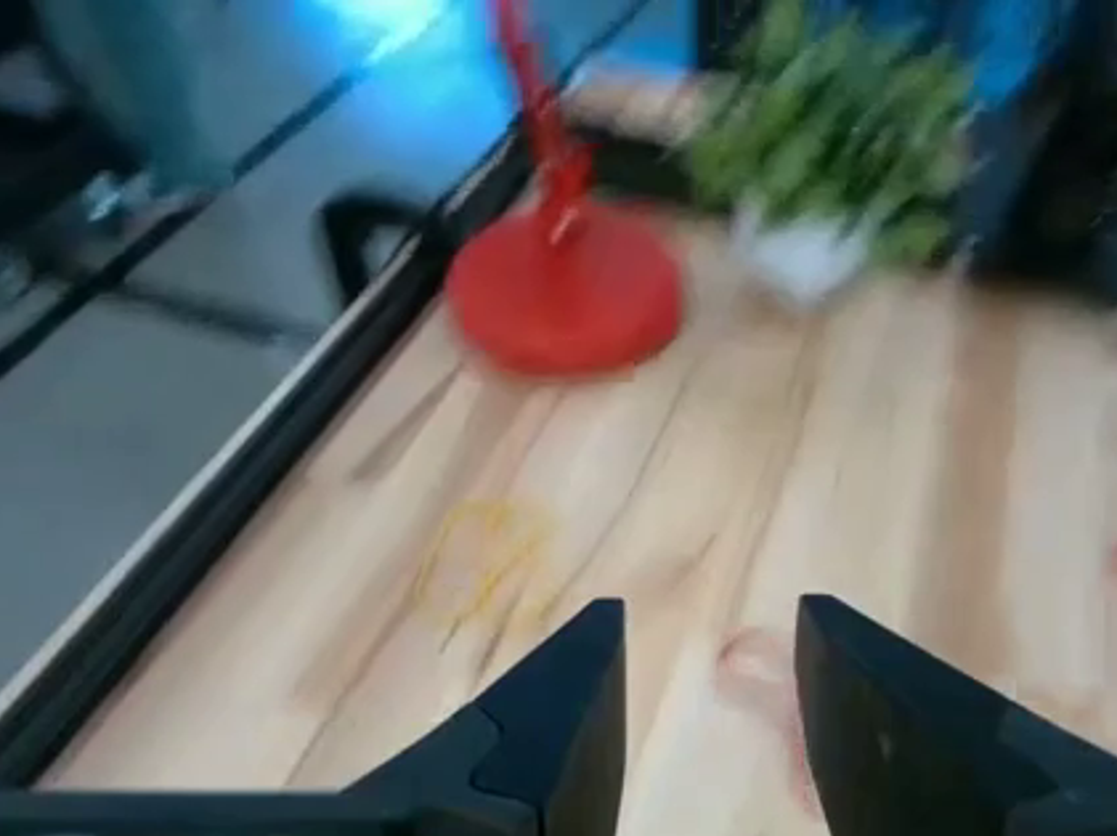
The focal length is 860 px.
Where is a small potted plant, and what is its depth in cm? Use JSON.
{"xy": [826, 147], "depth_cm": 45.1}
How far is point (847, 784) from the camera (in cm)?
8.8
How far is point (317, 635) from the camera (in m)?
0.393
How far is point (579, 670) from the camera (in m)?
0.082
